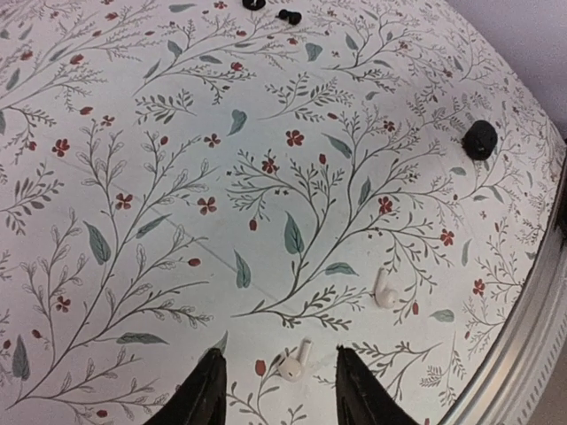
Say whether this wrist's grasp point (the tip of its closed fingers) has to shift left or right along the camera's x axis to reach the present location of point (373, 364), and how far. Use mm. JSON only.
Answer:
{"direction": "right", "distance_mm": 69}

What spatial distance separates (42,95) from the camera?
0.208 m

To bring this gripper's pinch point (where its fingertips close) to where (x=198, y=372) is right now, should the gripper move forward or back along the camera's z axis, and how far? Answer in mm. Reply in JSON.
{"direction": "back", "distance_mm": 18}

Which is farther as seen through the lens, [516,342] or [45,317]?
[516,342]

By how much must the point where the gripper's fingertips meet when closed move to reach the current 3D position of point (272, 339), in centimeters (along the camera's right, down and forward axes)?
(-0.6, 3.7, 9.8)

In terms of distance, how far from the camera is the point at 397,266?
0.232 meters

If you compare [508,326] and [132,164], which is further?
[508,326]

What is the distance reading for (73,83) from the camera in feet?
0.721

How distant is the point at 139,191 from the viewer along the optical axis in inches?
8.05

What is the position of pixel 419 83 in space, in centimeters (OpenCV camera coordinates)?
(17.0, -15.3, 32.3)

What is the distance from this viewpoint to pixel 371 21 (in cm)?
34.8

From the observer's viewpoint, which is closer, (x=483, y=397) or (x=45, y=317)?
(x=45, y=317)

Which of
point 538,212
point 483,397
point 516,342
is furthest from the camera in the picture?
point 538,212

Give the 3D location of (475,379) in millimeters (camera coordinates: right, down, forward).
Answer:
(183, 161, 213)

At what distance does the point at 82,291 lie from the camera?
0.562 ft

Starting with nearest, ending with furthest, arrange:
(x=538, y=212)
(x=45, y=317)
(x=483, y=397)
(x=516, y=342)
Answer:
(x=45, y=317) < (x=483, y=397) < (x=516, y=342) < (x=538, y=212)

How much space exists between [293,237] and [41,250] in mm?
191

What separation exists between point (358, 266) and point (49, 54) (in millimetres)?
365

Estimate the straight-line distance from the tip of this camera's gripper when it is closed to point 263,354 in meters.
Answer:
0.105

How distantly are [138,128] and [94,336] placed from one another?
16.0cm

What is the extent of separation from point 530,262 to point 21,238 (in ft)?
1.678

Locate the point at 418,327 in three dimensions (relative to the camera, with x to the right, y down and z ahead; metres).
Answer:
(0.113, 0.098, 0.218)

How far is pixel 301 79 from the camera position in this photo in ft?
0.906

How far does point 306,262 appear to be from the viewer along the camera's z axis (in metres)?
0.216

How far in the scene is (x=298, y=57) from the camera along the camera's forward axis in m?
0.286

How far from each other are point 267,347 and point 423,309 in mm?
133

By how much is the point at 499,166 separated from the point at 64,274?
464 millimetres
